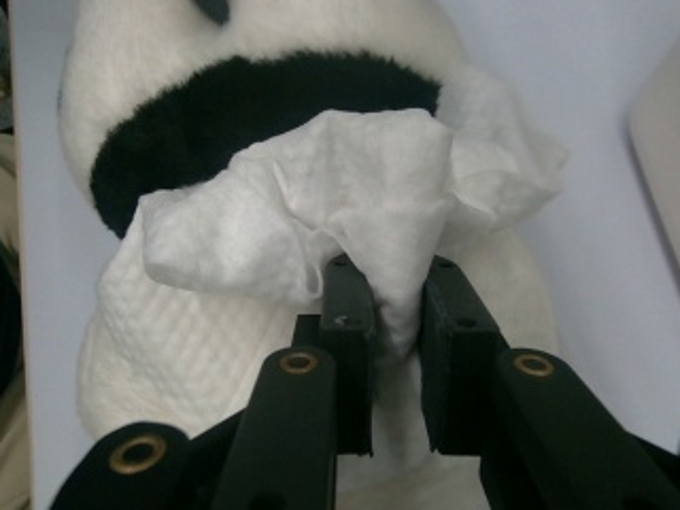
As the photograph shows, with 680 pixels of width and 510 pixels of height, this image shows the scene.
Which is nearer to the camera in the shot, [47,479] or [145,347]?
[145,347]

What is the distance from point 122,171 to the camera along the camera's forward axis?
0.386 feet

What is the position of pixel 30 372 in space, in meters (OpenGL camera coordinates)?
(-0.139, -0.053, -0.207)

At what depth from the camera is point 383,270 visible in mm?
91

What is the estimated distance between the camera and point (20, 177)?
0.807 ft

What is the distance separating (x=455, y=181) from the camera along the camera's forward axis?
0.326 ft

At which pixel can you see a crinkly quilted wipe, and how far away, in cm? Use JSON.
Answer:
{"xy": [317, 213], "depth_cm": 9.6}

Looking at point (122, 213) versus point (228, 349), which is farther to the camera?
point (122, 213)

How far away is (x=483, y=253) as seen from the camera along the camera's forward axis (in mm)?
120

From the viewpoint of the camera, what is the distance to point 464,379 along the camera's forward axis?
0.241ft

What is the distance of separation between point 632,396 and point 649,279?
0.056 meters

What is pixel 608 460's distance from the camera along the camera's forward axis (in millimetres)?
49

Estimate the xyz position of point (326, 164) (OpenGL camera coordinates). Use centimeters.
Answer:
(-0.3, 1.9, -9.5)

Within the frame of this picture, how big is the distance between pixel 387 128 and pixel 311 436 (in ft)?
0.199

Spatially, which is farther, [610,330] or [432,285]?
[610,330]

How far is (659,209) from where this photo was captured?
0.716 feet

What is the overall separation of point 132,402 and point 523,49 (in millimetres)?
270

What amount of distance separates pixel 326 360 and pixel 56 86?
279 mm
